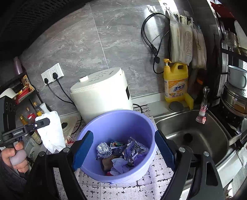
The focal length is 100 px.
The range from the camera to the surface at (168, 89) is 0.447 meters.
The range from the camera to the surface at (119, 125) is 0.290 meters.
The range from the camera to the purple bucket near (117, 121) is 0.284 meters.
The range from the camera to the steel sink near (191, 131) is 0.435 meters.
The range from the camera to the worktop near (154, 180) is 0.208 meters.
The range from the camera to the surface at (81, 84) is 0.299 meters.
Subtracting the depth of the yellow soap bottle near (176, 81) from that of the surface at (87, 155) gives -0.194 meters.
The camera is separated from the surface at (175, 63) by 0.386 meters.
